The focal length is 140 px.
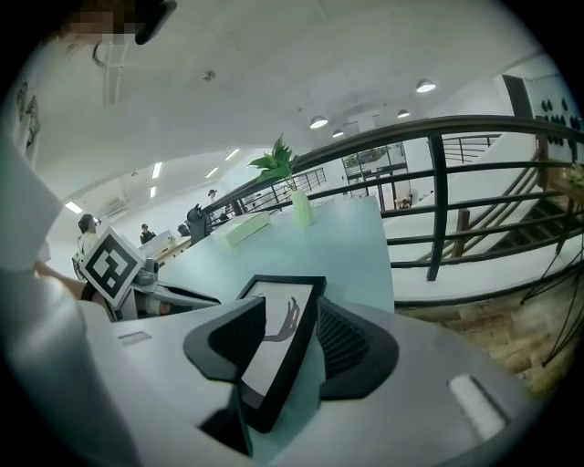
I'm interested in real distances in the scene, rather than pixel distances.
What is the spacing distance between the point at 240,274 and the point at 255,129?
411.6 centimetres

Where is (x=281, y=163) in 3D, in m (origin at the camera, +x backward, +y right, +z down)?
(-0.379, -0.022, -0.204)

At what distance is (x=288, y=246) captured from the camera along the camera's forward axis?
37.6 cm

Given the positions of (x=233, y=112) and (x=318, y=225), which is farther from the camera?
(x=233, y=112)

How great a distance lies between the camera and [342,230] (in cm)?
34.6

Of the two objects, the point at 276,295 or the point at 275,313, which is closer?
the point at 275,313

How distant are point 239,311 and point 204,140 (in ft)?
11.026

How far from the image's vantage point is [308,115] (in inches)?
153.77

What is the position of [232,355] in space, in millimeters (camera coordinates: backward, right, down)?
(-61, -33, 71)

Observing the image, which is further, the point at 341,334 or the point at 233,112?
the point at 233,112

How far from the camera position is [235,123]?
258.5 cm

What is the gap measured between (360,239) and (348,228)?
0.232 feet

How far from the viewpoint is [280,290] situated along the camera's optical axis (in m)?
0.219

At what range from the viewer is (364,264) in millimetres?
212

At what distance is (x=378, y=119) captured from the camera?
3888mm

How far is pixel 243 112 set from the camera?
2.522 meters

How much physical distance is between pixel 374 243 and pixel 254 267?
28.2cm

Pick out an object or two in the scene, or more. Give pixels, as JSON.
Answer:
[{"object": "dark railing", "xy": [437, 210]}]
